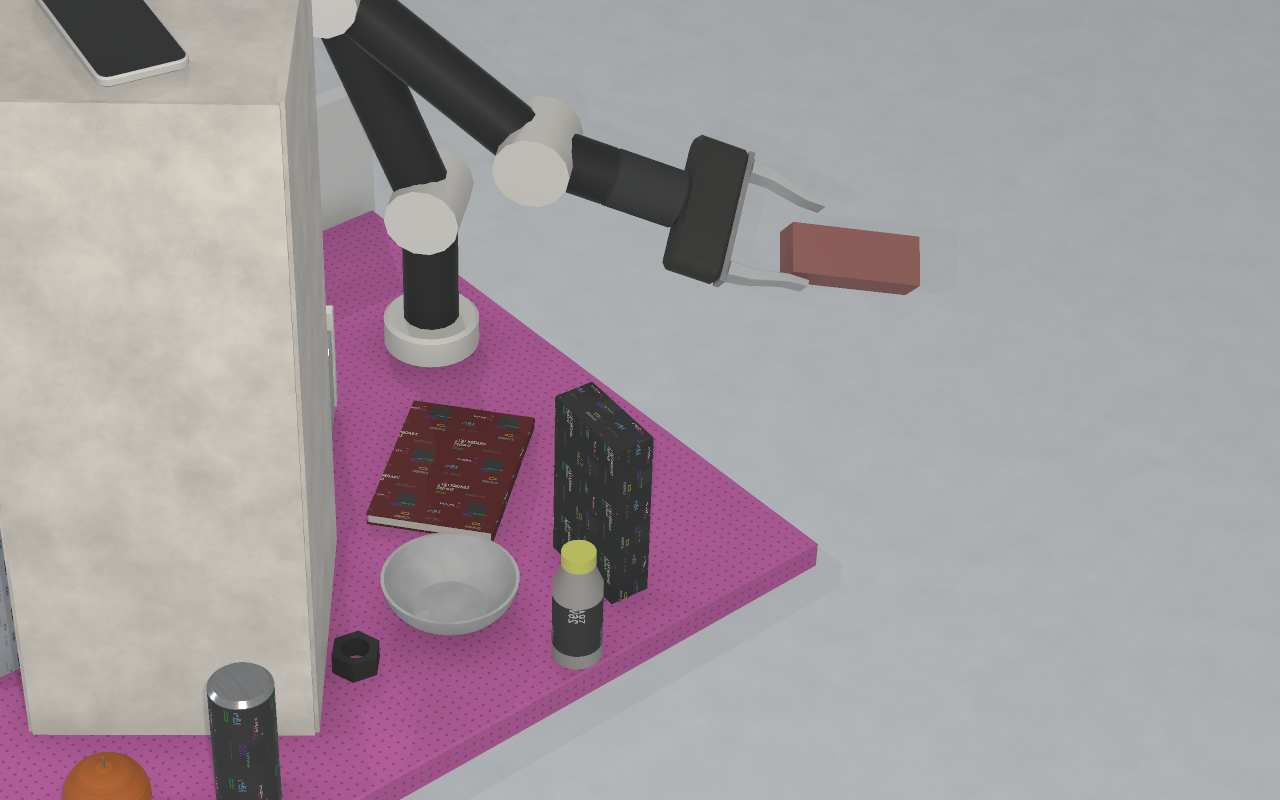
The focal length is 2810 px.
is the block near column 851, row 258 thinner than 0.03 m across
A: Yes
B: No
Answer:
B
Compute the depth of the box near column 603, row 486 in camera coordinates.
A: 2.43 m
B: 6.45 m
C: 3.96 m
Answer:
A
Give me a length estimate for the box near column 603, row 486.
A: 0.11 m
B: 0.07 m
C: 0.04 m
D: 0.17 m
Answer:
D
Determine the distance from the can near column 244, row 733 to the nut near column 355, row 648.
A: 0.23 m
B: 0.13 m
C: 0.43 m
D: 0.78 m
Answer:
A
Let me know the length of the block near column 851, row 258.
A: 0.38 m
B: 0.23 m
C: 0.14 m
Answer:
C
